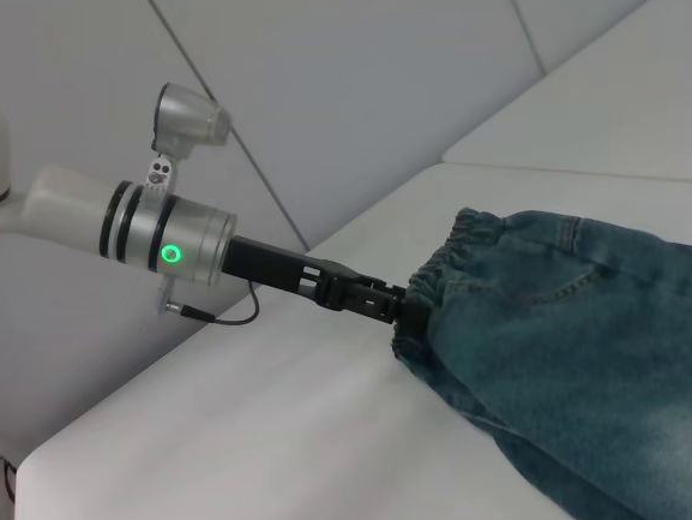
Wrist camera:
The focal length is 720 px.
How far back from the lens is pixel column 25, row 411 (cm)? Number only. 81.0
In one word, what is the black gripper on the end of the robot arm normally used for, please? Grasping
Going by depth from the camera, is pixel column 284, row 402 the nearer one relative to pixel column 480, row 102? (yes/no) Yes
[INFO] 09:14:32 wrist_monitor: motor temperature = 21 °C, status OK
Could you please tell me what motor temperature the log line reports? 21 °C
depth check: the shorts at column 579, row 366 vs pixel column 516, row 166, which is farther pixel column 516, row 166
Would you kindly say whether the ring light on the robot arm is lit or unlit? Lit, glowing green
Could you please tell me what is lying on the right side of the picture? It is a blue denim garment with an elastic waistband.
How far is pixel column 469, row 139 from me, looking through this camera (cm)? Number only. 92.2
